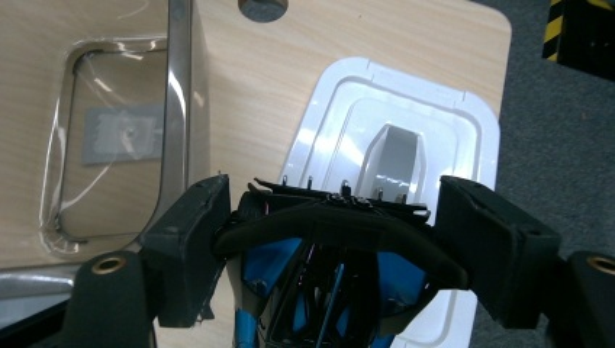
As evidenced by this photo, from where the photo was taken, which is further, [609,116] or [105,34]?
[609,116]

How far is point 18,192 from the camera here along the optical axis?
24.4 cm

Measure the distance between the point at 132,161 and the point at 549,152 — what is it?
115.5cm

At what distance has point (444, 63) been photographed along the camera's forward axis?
30.4 cm

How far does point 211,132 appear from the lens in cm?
26.7

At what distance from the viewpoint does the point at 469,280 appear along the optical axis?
0.253ft

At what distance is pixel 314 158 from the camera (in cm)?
26.1

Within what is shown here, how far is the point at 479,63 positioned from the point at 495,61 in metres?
0.017

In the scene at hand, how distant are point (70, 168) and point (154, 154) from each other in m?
0.066

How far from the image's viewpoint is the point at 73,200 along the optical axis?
244mm

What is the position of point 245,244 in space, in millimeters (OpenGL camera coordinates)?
(-15, -18, -79)

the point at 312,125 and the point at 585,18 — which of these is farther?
the point at 585,18

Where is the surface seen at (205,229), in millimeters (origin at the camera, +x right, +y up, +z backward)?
(-24, -13, -75)

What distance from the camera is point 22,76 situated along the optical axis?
0.270 m

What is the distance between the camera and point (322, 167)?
26.0cm

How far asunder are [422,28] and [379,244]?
306mm

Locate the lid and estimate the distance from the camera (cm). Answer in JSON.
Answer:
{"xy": [405, 115], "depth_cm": 28.0}

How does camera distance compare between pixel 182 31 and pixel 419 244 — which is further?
pixel 182 31
